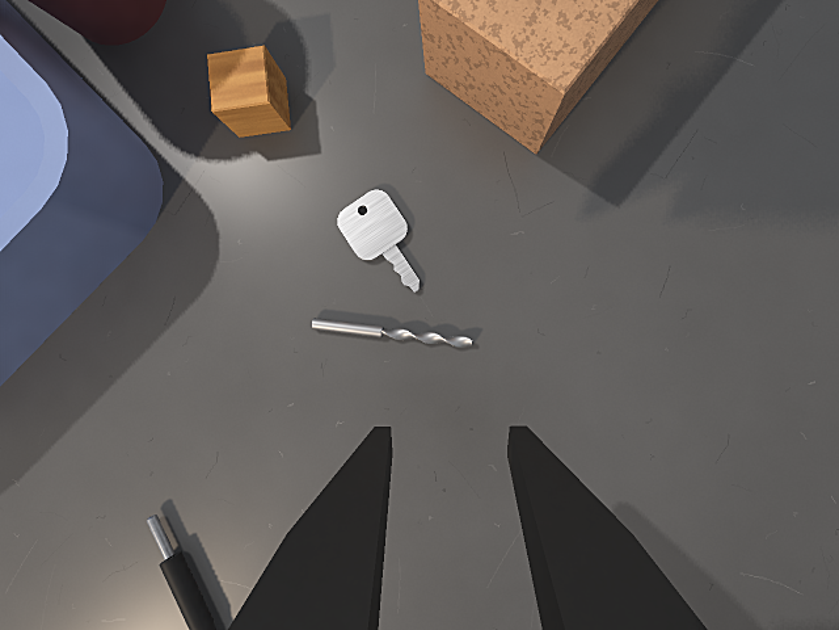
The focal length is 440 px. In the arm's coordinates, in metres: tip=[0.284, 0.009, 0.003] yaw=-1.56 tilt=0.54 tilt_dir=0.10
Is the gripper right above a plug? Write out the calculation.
Plug: at (181, 582)
Where the gripper would land: (450, 398)
Offset right in the picture ≈ -0.105 m
Offset up in the picture ≈ -0.070 m
Picture right, in the arm's axes = (cos(yaw), sin(yaw)) = (cos(-1.56), sin(-1.56)) = (0.011, -1.000)
Picture up, in the arm's axes = (-sin(yaw), cos(yaw)) = (1.000, 0.011)
Move = offset right × picture right + offset up × picture up = -0.105 × (0.011, -1.000) + (-0.070) × (1.000, 0.011) = (-0.071, 0.104) m
Goal = tip + move = (0.284, 0.009) + (-0.071, 0.104) = (0.213, 0.113) m
Length of the move = √((-0.071)² + 0.104²) = 0.126 m
Lined up (within 0.02 m)? 0.126 ≥ 0.02, so no
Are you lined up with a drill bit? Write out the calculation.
Drill bit: at (380, 331)
Where the gripper would land: (450, 398)
Offset right in the picture ≈ -0.027 m
Offset up in the picture ≈ 0.026 m
Picture right, in the arm's axes = (cos(yaw), sin(yaw)) = (cos(-1.56), sin(-1.56)) = (0.011, -1.000)
Picture up, in the arm's axes = (-sin(yaw), cos(yaw)) = (1.000, 0.011)
Move = offset right × picture right + offset up × picture up = -0.027 × (0.011, -1.000) + 0.026 × (1.000, 0.011) = (0.026, 0.027) m
Goal = tip + move = (0.284, 0.009) + (0.026, 0.027) = (0.310, 0.036) m
Length of the move = √(0.026² + 0.027²) = 0.037 m
Lined up (within 0.02 m)? 0.037 ≥ 0.02, so no
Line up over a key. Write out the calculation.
Key: at (378, 232)
Where the gripper would land: (450, 398)
Offset right in the picture ≈ -0.028 m
Offset up in the picture ≈ 0.065 m
Picture right, in the arm's axes = (cos(yaw), sin(yaw)) = (cos(-1.56), sin(-1.56)) = (0.011, -1.000)
Picture up, in the arm's axes = (-sin(yaw), cos(yaw)) = (1.000, 0.011)
Move = offset right × picture right + offset up × picture up = -0.028 × (0.011, -1.000) + 0.065 × (1.000, 0.011) = (0.065, 0.029) m
Goal = tip + move = (0.284, 0.009) + (0.065, 0.029) = (0.349, 0.038) m
Length of the move = √(0.065² + 0.029²) = 0.071 m
Lined up before the move (within 0.02 m)? 0.071 ≥ 0.02, so no
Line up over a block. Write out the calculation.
Block: at (248, 91)
Where the gripper would land: (450, 398)
Offset right in the picture ≈ -0.073 m
Offset up in the picture ≈ 0.115 m
Picture right, in the arm's axes = (cos(yaw), sin(yaw)) = (cos(-1.56), sin(-1.56)) = (0.011, -1.000)
Picture up, in the arm's axes = (-sin(yaw), cos(yaw)) = (1.000, 0.011)
Move = offset right × picture right + offset up × picture up = -0.073 × (0.011, -1.000) + 0.115 × (1.000, 0.011) = (0.114, 0.074) m
Goal = tip + move = (0.284, 0.009) + (0.114, 0.074) = (0.398, 0.083) m
Length of the move = √(0.114² + 0.074²) = 0.136 m
Lined up before the move (within 0.02 m)? 0.136 ≥ 0.02, so no
